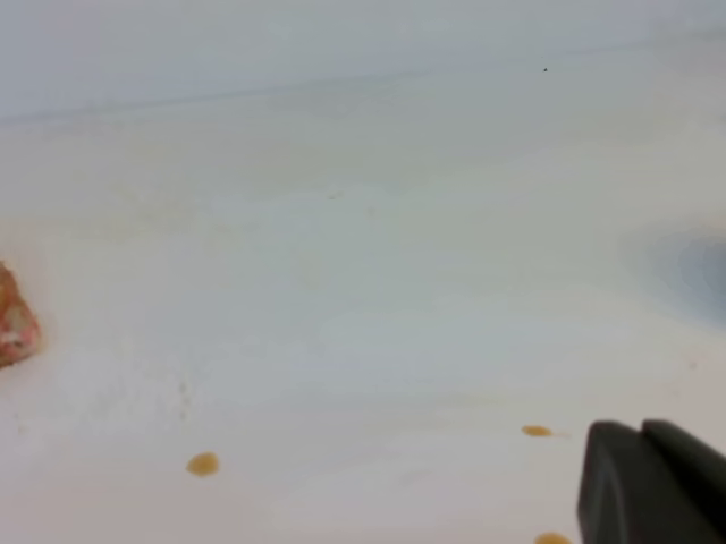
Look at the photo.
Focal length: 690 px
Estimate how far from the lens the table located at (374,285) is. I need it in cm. 34.1 cm
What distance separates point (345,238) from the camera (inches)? 14.7 in
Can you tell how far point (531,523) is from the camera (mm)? 232 mm
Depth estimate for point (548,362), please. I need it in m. 0.294 m
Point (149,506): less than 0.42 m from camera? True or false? true
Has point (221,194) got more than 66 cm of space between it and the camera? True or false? false
